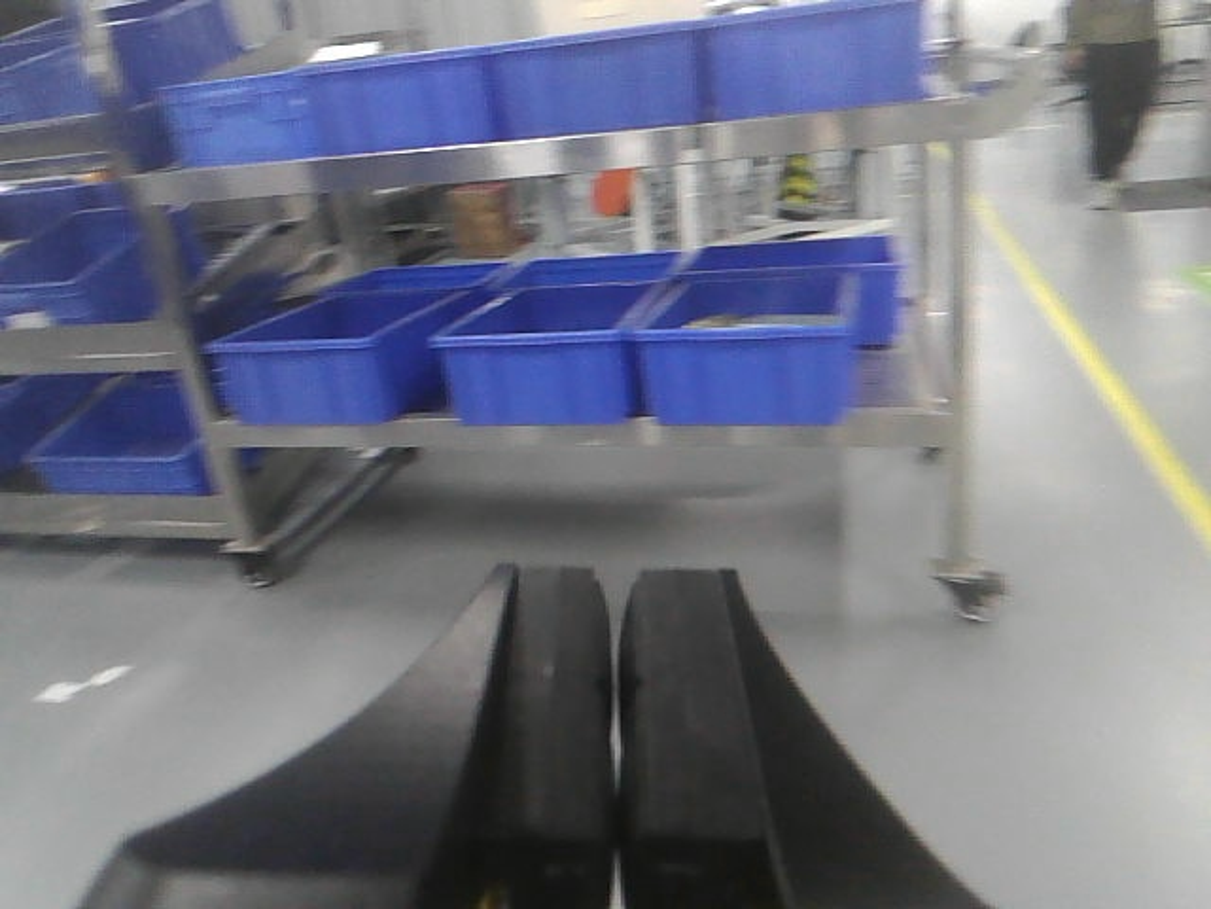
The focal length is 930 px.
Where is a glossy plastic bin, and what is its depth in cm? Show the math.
Pixel: (540, 358)
Endpoints: (444, 358), (631, 353)
Size in pixels = √((631 - 444)² + (358 - 353)²) = 187 px
Actual size ≈ 34.3 cm
Distance from the camera = focal length × actual size / size in pixels = 930 × 34.3 / 187 = 170.6 cm
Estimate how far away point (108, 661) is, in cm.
196.1
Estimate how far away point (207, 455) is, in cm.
213.0
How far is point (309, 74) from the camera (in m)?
1.578
